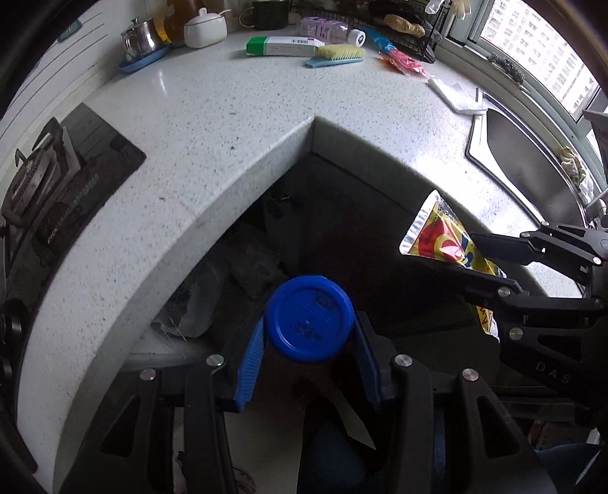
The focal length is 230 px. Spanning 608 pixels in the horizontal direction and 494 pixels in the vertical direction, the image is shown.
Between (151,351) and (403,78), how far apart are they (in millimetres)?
600

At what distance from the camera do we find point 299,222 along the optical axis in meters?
0.437

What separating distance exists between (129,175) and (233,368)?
0.665 ft

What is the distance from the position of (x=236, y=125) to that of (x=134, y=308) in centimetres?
18.4

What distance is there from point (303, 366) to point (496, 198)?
842mm

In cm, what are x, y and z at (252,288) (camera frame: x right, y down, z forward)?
(-17.8, 10.9, 73.4)

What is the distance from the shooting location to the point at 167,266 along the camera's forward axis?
0.497 feet

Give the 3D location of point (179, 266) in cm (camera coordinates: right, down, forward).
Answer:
(-10.3, 0.9, 16.7)

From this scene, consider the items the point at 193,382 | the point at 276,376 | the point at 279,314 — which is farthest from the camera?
the point at 276,376

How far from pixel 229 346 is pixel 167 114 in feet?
0.881

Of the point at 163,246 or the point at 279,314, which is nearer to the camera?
the point at 279,314

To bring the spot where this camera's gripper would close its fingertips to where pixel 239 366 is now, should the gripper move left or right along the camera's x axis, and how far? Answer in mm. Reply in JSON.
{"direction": "left", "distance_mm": 24}

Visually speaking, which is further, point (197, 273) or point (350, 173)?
point (197, 273)

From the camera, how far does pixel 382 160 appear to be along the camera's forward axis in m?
0.200

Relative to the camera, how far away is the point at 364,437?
2.304 feet

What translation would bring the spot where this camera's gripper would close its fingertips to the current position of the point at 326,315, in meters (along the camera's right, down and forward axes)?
(0.009, -0.007, -0.027)

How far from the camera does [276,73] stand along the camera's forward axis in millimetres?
241

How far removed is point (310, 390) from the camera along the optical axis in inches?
31.26

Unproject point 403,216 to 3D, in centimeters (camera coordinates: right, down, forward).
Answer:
(10.9, -4.4, 24.6)

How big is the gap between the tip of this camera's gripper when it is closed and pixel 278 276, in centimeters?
62.3

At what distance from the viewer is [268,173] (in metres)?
0.204

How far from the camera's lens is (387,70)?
28.0 cm

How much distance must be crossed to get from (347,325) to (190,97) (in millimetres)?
303

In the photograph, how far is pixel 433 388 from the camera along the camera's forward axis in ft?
0.201

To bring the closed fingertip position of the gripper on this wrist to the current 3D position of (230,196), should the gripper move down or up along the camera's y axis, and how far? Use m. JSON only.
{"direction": "up", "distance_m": 0.082}

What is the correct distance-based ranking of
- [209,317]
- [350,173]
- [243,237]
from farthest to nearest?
[243,237] > [209,317] > [350,173]

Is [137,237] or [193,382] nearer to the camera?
[193,382]
